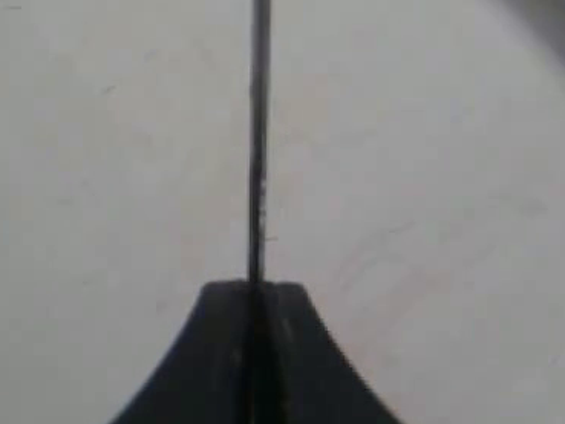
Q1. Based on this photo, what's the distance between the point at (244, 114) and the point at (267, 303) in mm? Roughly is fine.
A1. roughly 180 mm

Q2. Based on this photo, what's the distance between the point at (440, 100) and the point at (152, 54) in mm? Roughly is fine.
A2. roughly 110 mm

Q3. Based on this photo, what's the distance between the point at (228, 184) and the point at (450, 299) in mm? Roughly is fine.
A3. roughly 96 mm

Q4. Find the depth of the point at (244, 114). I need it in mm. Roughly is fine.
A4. It's about 281 mm away.

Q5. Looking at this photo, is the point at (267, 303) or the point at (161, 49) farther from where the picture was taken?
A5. I think the point at (161, 49).

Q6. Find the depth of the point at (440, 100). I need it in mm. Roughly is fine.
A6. It's roughly 286 mm from the lens.

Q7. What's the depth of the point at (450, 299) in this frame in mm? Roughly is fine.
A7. That's 298 mm.

